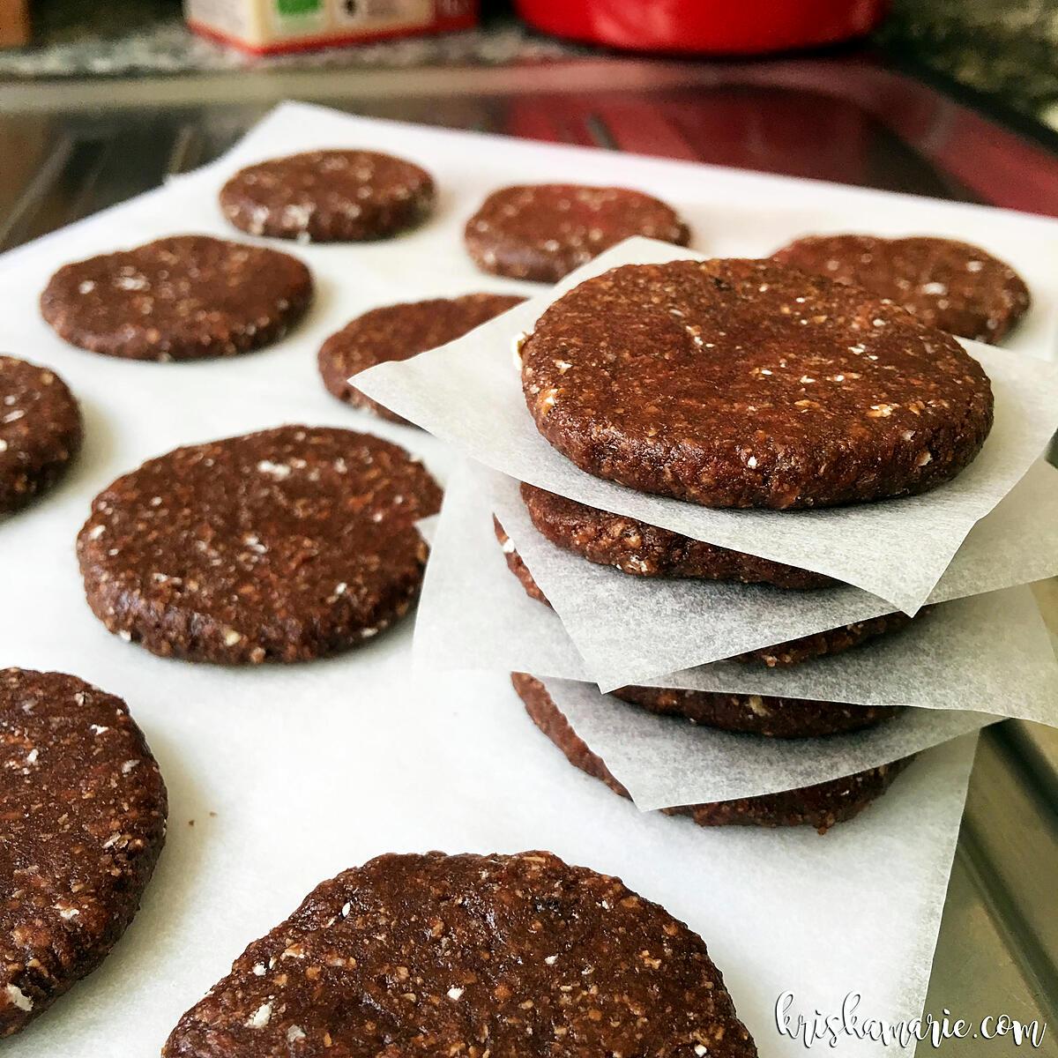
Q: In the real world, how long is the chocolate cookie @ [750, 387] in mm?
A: 74 millimetres
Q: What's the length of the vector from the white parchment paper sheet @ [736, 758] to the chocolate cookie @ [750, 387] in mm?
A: 60 millimetres
